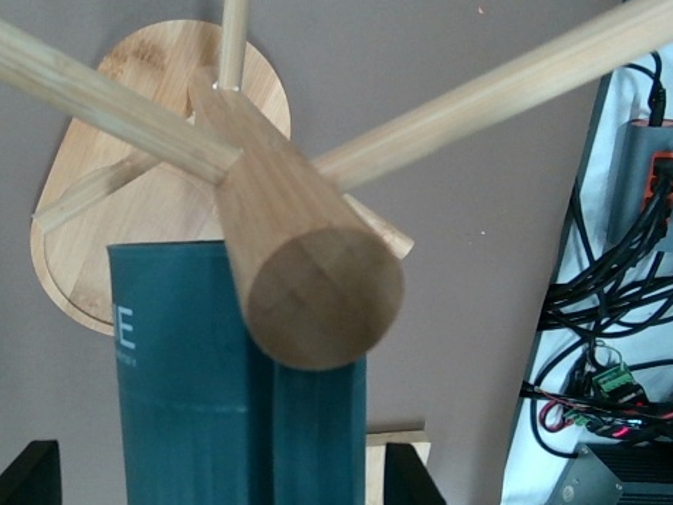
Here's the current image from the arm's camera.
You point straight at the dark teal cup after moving 0.8 centimeters right and 2.4 centimeters up.
